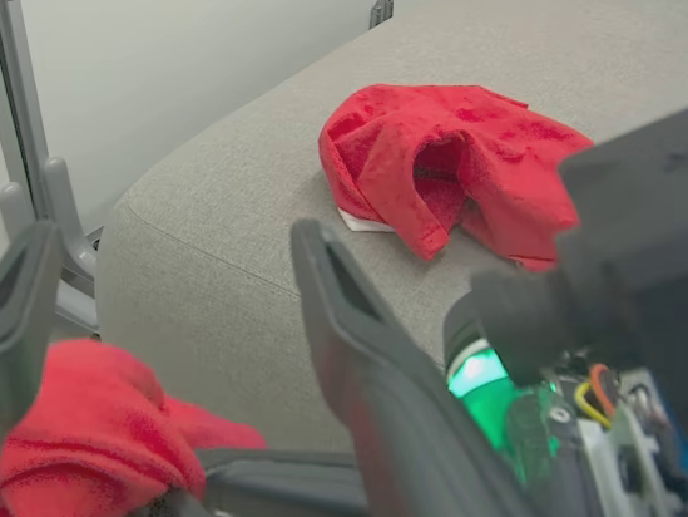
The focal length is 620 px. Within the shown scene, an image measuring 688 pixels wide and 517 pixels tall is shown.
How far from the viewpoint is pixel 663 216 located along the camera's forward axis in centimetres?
7.5

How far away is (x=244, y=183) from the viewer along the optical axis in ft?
1.83

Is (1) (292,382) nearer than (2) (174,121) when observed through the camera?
Yes

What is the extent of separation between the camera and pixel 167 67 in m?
0.94

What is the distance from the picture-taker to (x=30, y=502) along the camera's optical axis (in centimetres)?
11.7

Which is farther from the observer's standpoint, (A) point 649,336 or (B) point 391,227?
(B) point 391,227

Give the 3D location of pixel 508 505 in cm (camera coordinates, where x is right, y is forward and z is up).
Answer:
(1.4, 6.2, -2.2)

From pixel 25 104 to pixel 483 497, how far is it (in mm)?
806

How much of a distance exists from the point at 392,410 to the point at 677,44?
947 mm

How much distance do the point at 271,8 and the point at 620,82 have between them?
0.66 metres

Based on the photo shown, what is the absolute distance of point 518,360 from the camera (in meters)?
0.09

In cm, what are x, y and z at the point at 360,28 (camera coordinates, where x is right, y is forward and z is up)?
(4.6, 152.8, 57.4)

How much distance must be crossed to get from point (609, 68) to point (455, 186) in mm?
398

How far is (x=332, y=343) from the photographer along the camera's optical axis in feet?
0.27

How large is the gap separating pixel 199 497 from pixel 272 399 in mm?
379

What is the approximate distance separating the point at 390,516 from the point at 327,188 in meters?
0.49

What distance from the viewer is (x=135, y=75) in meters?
0.88

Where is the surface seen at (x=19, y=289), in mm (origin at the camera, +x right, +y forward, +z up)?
(-45, 80, -5)

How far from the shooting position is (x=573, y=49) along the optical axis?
812mm

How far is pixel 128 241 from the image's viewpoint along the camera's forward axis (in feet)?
1.82

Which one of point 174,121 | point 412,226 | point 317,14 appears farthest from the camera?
point 317,14

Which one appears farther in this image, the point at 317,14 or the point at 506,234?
the point at 317,14

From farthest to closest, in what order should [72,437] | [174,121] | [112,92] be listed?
[174,121], [112,92], [72,437]
